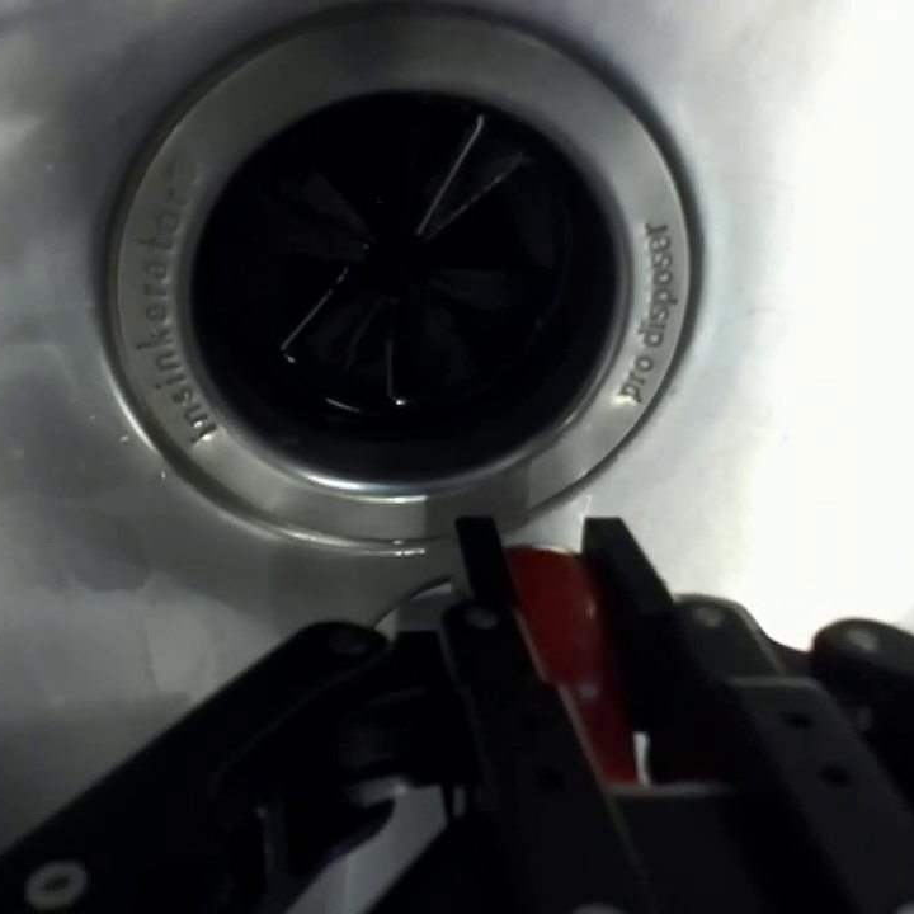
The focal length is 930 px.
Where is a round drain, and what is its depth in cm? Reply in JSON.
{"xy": [400, 271], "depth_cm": 20.2}
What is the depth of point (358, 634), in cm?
12.0
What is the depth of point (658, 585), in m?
0.140
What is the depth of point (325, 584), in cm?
22.6
